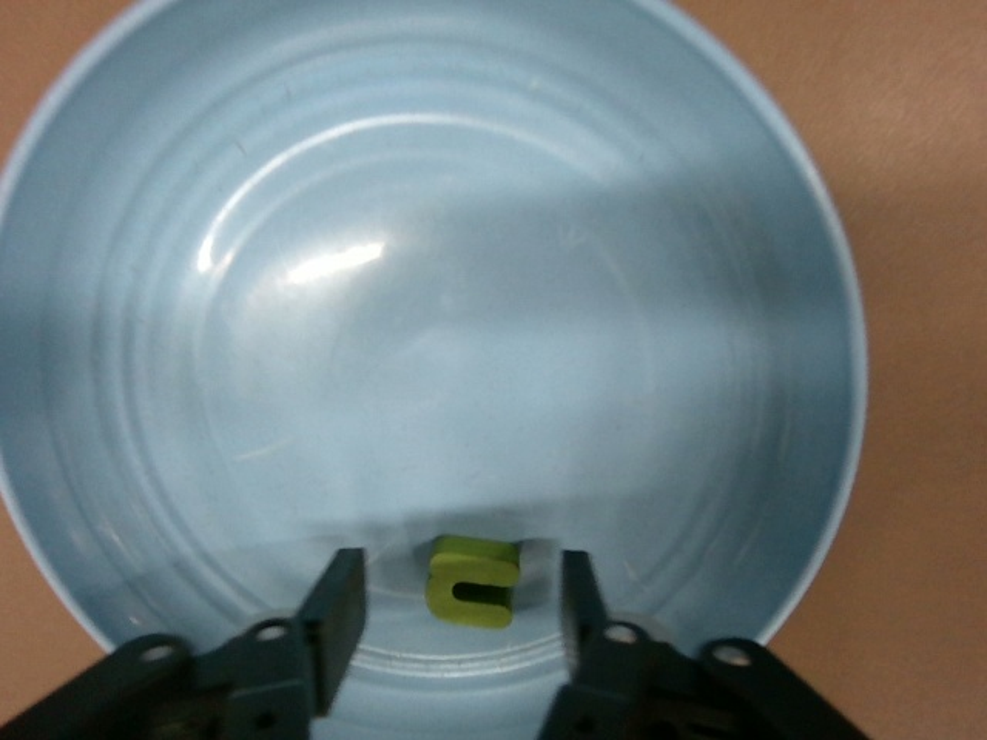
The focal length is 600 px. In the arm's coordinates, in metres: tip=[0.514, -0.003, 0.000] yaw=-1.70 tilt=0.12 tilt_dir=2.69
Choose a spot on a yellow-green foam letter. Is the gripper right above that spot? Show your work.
Yellow-green foam letter: at (472, 581)
Where the gripper would land: (460, 602)
Offset right in the picture: about 0.004 m
Offset up in the picture: about 0.010 m
Picture right, in the arm's axes = (cos(yaw), sin(yaw)) = (cos(-1.70), sin(-1.70)) = (-0.129, -0.992)
Picture up, in the arm's axes = (-sin(yaw), cos(yaw)) = (0.992, -0.129)
Move = offset right * picture right + offset up * picture up = 0.004 * (-0.129, -0.992) + 0.010 * (0.992, -0.129) = (0.009, -0.005) m
New position = tip + move = (0.514, -0.003) + (0.009, -0.005) = (0.523, -0.008) m
Distance to move = sqrt(0.009^2 + (-0.005)^2) = 0.010 m
Lined up (within 0.02 m)? 0.010 < 0.02, so yes
